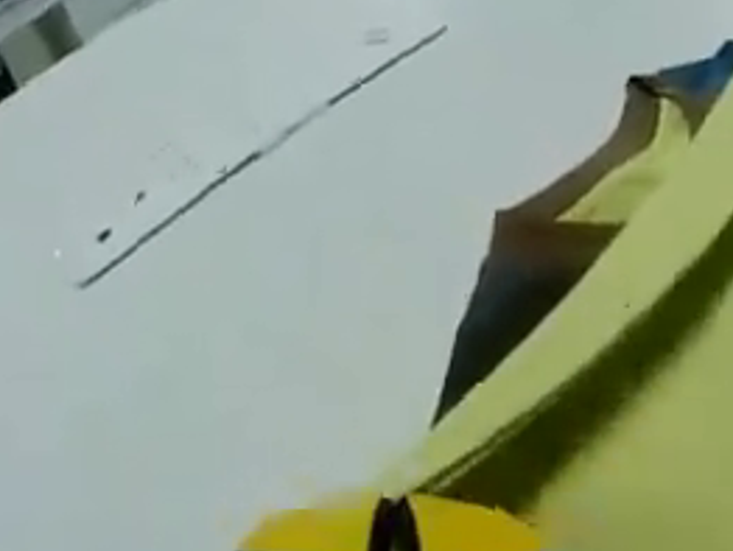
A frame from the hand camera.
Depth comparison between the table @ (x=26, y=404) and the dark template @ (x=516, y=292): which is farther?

table

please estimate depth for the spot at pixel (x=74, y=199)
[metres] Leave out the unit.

0.367

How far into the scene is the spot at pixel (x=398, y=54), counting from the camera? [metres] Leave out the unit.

0.378

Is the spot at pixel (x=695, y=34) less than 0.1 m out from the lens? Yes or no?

no

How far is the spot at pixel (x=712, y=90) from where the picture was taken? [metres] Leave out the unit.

0.247

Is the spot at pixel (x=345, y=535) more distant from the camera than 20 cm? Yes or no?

no

